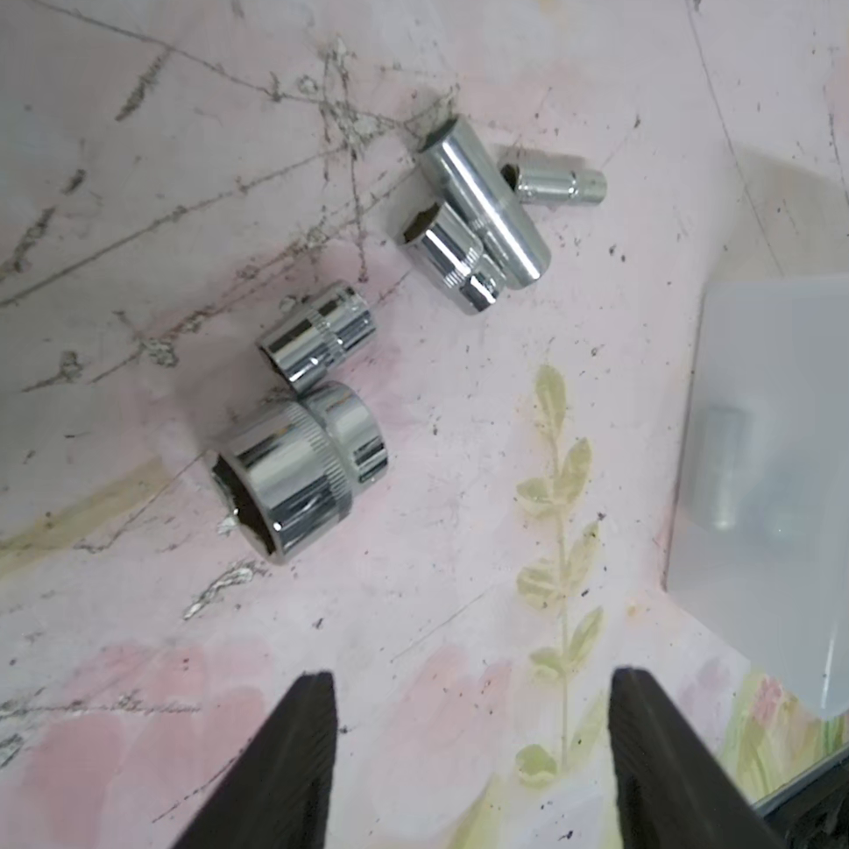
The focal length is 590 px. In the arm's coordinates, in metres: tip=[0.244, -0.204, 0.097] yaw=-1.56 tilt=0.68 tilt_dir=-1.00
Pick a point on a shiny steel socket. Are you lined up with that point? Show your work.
Shiny steel socket: at (293, 464)
Spot straight below the gripper: (302, 535)
Error right in the picture: about -0.012 m
Error up in the picture: about 0.028 m
Picture right, in the arm's axes = (cos(yaw), sin(yaw)) = (cos(-1.56), sin(-1.56)) = (0.011, -1.000)
Picture up, in the arm's axes = (-sin(yaw), cos(yaw)) = (1.000, 0.011)
Move = error right * picture right + error up * picture up = -0.012 * (0.011, -1.000) + 0.028 * (1.000, 0.011) = (0.028, 0.012) m
New position = tip + move = (0.244, -0.204) + (0.028, 0.012) = (0.272, -0.192) m
Length of the move = sqrt(0.028^2 + 0.012^2) = 0.030 m
Lined up (within 0.02 m)? 0.030 >= 0.02, so no
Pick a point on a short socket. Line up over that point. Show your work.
Short socket: at (445, 249)
Spot straight below the gripper: (302, 535)
Error right in the picture: about 0.035 m
Error up in the picture: about 0.073 m
Picture right, in the arm's axes = (cos(yaw), sin(yaw)) = (cos(-1.56), sin(-1.56)) = (0.011, -1.000)
Picture up, in the arm's axes = (-sin(yaw), cos(yaw)) = (1.000, 0.011)
Move = error right * picture right + error up * picture up = 0.035 * (0.011, -1.000) + 0.073 * (1.000, 0.011) = (0.073, -0.034) m
New position = tip + move = (0.244, -0.204) + (0.073, -0.034) = (0.317, -0.238) m
Length of the move = sqrt(0.073^2 + (-0.034)^2) = 0.081 m
Already lined up (within 0.02 m)? 0.081 >= 0.02, so no
